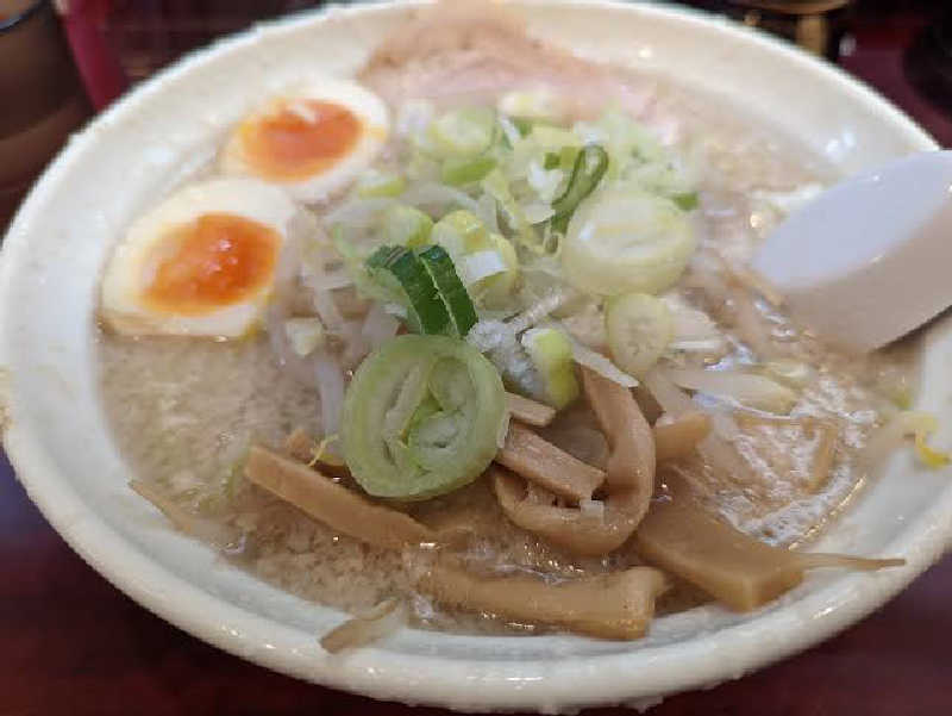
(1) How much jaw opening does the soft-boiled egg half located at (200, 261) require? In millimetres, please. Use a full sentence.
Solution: The real width of the soft-boiled egg half located at (200, 261) is roughly 34 mm.
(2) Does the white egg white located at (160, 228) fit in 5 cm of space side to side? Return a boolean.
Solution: true
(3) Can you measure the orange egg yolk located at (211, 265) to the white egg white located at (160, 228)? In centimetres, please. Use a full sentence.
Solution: The orange egg yolk located at (211, 265) and the white egg white located at (160, 228) are 2.0 cm apart.
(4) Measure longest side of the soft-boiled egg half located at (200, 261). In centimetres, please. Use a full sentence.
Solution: The span of the soft-boiled egg half located at (200, 261) along its longest direction is 4.9 cm.
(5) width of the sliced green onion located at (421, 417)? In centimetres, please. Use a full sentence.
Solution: A gripper closing on the sliced green onion located at (421, 417) needs an opening of about 3.0 cm.
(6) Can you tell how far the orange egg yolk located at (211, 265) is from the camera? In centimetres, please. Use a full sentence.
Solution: The distance from the camera to the orange egg yolk located at (211, 265) is 27.5 cm.
